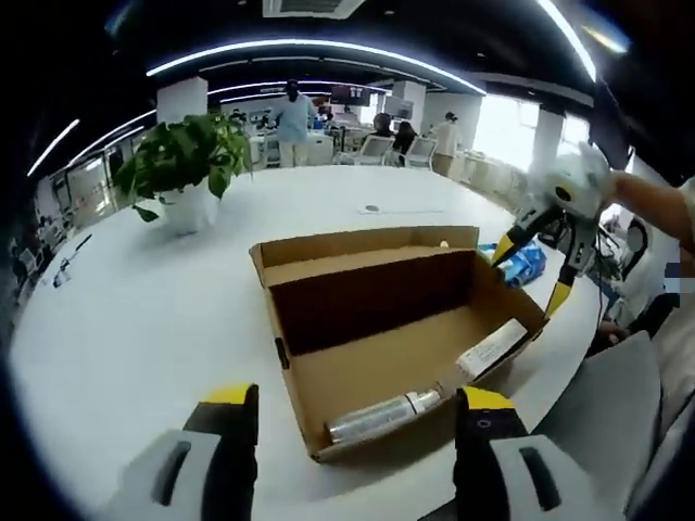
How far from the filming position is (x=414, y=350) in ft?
0.88

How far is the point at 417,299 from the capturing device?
1.004ft

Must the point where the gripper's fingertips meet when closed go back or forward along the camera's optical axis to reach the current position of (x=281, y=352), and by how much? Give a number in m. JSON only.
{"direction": "forward", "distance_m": 0.040}

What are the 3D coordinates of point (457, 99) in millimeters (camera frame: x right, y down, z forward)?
(2335, -4297, 3697)

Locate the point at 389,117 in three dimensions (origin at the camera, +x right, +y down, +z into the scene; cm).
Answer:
(33.4, -176.7, 197.9)

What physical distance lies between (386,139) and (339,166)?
1548mm

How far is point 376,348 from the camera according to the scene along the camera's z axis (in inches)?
10.45

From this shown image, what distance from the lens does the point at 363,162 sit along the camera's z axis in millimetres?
2343

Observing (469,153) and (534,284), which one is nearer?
(534,284)

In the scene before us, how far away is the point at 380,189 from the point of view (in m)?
0.76

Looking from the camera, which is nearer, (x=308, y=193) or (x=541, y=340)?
(x=541, y=340)

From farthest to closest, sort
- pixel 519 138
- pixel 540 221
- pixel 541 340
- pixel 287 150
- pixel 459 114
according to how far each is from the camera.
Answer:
pixel 459 114 > pixel 519 138 > pixel 287 150 > pixel 541 340 > pixel 540 221

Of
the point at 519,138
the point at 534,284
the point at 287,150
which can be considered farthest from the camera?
the point at 519,138

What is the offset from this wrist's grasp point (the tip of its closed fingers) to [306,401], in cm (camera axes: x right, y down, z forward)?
(-4.9, 6.9, 8.1)

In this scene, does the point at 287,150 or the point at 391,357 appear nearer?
the point at 391,357

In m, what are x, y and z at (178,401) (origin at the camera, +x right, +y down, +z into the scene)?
(-0.202, 0.134, 0.172)

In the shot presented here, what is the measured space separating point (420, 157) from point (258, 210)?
2.85 metres

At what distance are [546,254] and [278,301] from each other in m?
0.80

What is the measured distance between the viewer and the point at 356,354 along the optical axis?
0.26 m

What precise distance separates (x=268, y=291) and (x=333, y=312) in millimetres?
80

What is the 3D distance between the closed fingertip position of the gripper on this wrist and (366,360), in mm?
134

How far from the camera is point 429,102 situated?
169.72 inches

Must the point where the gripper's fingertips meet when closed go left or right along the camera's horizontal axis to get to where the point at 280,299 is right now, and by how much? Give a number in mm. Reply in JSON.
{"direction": "left", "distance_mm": 73}

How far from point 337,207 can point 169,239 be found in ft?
1.48

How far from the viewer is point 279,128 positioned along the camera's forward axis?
6.780 ft

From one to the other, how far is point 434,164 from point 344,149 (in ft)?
4.87

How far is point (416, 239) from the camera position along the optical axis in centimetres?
43.9
